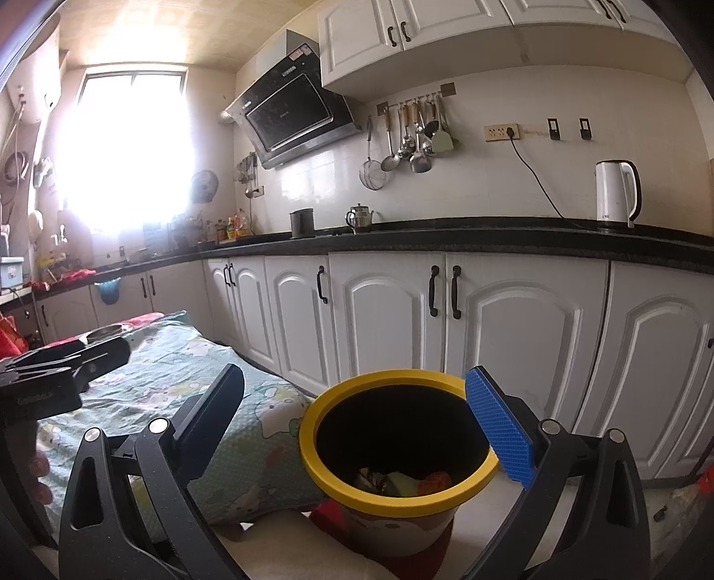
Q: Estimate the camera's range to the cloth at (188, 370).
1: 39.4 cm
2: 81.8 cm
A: 1: 39.4 cm
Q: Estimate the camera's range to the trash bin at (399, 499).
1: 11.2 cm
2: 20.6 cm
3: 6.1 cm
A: 2: 20.6 cm
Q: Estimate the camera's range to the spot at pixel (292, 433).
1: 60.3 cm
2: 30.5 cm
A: 2: 30.5 cm
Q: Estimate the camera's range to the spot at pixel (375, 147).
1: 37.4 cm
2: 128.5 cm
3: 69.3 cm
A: 2: 128.5 cm
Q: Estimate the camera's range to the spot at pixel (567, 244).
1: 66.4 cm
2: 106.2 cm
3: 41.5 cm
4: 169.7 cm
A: 3: 41.5 cm
